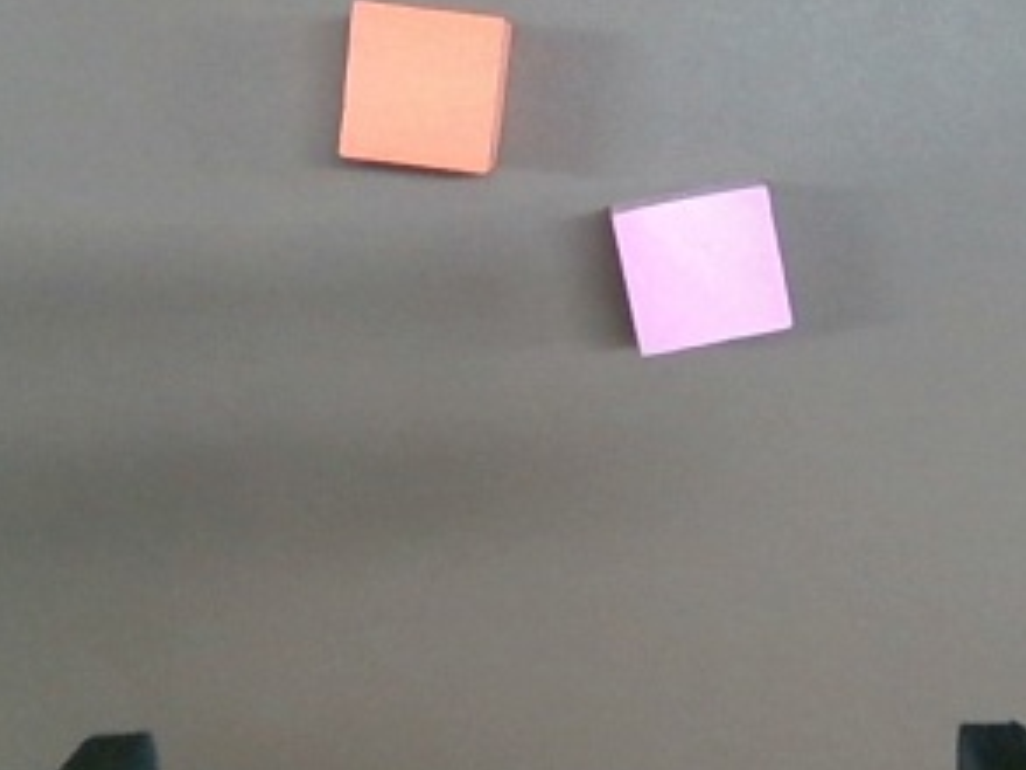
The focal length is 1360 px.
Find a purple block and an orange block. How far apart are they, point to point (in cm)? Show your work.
Purple block: at (702, 267), depth ≈ 54.0 cm
Orange block: at (421, 99), depth ≈ 53.1 cm
Offset across the image ≈ 12.8 cm
Depth offset = 54.0 - 53.1 = 0.9 cm
Straight-line distance = sqrt(offset across the image^2 + depth offset^2) = sqrt(12.8^2 + 0.9^2) = 12.8 cm
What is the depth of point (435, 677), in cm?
61.9
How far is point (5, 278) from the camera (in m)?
0.60
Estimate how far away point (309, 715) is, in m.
0.62
